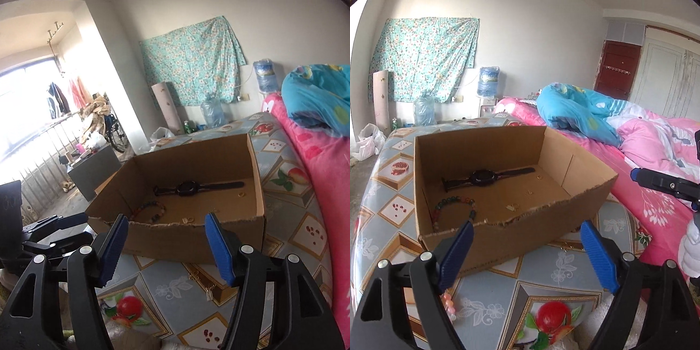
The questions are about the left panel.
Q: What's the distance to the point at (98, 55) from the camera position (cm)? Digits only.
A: 149.5
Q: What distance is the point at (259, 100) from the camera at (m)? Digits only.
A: 1.764
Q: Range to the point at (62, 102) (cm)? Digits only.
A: 179.9
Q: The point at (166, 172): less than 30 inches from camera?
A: yes
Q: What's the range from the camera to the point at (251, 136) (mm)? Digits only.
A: 524
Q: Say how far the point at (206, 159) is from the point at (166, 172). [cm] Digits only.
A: 11.4
